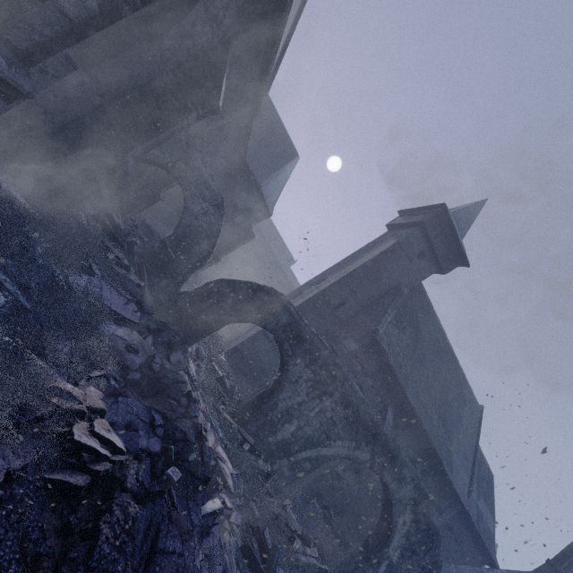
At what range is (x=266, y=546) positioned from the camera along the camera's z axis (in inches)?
262

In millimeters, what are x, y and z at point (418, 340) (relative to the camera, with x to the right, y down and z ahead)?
(8102, 3323, 17578)

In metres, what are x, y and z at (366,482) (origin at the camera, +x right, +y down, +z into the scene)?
(4.41, 10.76, 15.76)

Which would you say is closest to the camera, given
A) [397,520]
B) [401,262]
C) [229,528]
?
[229,528]

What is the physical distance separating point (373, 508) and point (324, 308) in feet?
36.0

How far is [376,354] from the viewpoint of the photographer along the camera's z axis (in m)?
14.8

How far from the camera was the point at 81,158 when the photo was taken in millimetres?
6770

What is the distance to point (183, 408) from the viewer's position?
242 inches

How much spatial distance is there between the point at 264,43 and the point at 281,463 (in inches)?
517

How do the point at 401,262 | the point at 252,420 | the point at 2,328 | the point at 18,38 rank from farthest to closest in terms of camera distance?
the point at 401,262, the point at 252,420, the point at 2,328, the point at 18,38

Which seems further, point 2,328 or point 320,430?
point 320,430

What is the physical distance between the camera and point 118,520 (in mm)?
2943

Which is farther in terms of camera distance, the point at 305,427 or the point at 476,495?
the point at 476,495

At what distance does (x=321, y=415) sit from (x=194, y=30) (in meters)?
11.3

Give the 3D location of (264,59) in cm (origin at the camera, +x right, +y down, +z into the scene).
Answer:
(-65, -678, 855)

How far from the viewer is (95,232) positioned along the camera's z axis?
766cm

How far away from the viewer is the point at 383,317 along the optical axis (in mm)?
14984

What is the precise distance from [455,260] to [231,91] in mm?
15711

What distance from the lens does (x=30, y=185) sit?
620cm

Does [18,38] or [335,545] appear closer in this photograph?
[18,38]

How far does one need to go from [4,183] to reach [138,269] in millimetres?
4438

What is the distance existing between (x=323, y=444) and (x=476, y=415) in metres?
17.7

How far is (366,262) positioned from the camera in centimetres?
1667
